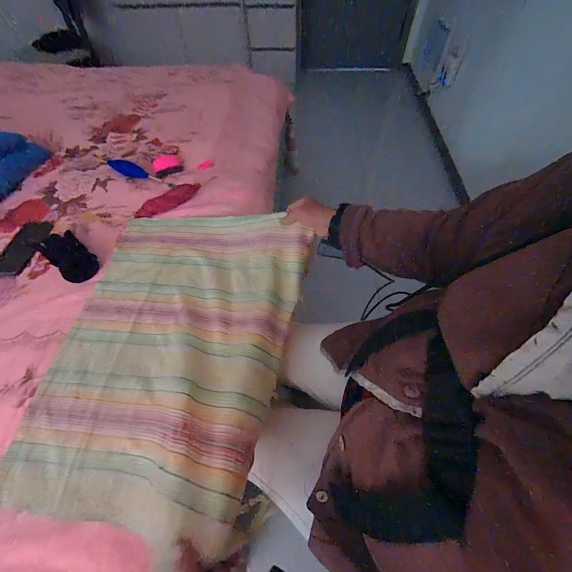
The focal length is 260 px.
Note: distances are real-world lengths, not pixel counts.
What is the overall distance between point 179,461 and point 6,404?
0.38 metres

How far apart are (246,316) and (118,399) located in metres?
0.26

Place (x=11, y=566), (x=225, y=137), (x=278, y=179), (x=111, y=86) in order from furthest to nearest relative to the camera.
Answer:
(x=111, y=86) → (x=225, y=137) → (x=278, y=179) → (x=11, y=566)

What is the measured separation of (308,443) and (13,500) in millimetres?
449

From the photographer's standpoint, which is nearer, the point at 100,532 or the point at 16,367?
the point at 100,532

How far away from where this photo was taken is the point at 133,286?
1.926 feet

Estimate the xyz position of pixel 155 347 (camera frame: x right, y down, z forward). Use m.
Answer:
(-0.246, 0.117, 0.494)

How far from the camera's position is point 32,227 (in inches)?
28.92

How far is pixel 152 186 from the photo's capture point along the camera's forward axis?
793mm

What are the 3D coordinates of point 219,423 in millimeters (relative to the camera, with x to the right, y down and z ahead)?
(-93, 194, 367)

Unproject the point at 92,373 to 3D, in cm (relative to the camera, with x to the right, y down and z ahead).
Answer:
(-35.2, 16.1, 47.6)

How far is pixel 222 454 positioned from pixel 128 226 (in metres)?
0.63

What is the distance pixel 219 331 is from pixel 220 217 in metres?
0.32

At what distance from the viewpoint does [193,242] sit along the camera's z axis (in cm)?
65.4

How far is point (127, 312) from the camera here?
0.55 m

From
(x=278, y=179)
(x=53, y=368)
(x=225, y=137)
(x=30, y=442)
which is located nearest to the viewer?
(x=30, y=442)

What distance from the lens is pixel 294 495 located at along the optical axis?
0.40 m

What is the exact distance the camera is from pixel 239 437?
0.35 metres

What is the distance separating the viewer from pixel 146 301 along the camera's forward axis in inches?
21.99

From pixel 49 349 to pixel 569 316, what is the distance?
718 mm

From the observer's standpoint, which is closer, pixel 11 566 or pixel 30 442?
pixel 11 566

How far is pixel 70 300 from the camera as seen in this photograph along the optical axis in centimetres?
57.0

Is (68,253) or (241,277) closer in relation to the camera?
(241,277)
